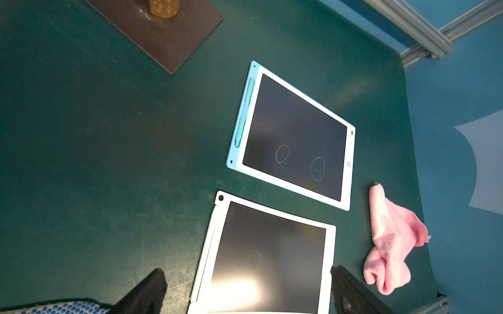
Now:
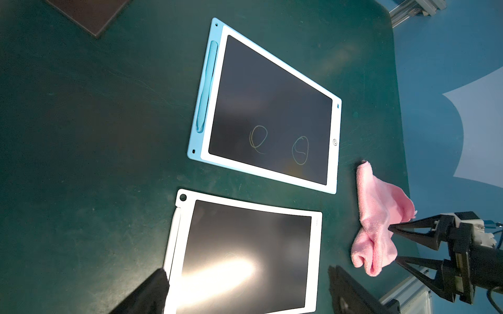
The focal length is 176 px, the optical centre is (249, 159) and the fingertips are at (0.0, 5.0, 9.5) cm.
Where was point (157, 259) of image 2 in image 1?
[197, 246]
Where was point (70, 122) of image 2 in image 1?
[148, 133]
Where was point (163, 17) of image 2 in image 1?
[216, 60]
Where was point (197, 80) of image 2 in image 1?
[237, 106]
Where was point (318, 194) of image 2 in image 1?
[332, 209]
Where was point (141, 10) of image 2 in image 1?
[202, 56]
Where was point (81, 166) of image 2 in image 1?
[152, 166]
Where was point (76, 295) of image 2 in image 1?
[138, 265]
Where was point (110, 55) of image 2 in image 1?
[179, 87]
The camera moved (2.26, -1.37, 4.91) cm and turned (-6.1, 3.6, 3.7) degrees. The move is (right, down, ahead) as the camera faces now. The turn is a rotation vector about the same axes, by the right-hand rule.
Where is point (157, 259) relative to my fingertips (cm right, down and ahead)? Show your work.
In image 1: (197, 246)
Lens distortion: small
Corrected for the turn = (197, 246) rotated by (6.1, -3.6, -3.7) degrees = (192, 229)
Shift in x = 192 − 157 = 35 px
Pixels from centre = 192 − 249 = -57 px
Depth = (focal length × move right − pixels from centre × move ahead) ÷ shift = (176 × 2.26 − (-57) × 4.91) ÷ 35 = (397.76 − (-279.87)) ÷ 35 = 677.63 ÷ 35 = 19.4 cm
Right of the camera ≈ -10.2 cm
Down from the camera ≈ 10.3 cm
From the fingertips = (right, down, depth) − fingertips = (-10.2, 10.3, 19.4) − (0.0, 5.0, 9.5) = (-10.2, 5.3, 9.9) cm
Between the fingers? no
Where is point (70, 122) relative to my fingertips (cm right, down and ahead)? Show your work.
In image 1: (148, 133)
Lens distortion: small
Corrected for the turn = (148, 133) rotated by (6.1, -3.6, -3.7) degrees = (128, 119)
Shift in x = 128 − 70 = 58 px
Pixels from centre = 128 − 249 = -121 px
Depth = (focal length × move right − pixels from centre × move ahead) ÷ shift = (176 × 2.26 − (-121) × 4.91) ÷ 58 = (397.76 − (-594.11)) ÷ 58 = 991.87 ÷ 58 = 17.1 cm
Right of the camera ≈ -17.5 cm
Down from the camera ≈ -3.4 cm
From the fingertips = (right, down, depth) − fingertips = (-17.5, -3.4, 17.1) − (0.0, 5.0, 9.5) = (-17.5, -8.4, 7.6) cm
Between the fingers? no
